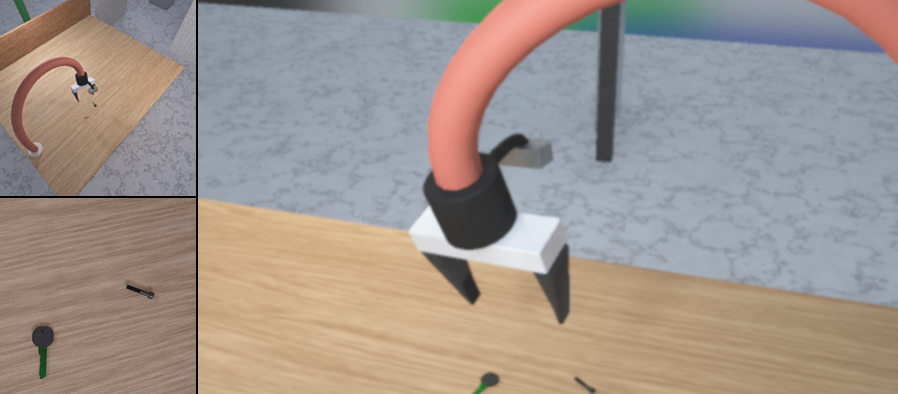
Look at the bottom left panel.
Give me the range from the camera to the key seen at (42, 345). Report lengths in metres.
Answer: Depth: 0.269 metres.
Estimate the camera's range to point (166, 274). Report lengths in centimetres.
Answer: Depth: 28.7 centimetres.
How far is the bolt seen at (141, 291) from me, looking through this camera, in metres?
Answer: About 0.277 metres from the camera.
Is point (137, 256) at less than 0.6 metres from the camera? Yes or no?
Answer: yes
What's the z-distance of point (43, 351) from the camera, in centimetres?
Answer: Point (43, 351) sits about 26.9 centimetres away.
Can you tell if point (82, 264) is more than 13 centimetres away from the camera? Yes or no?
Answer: yes
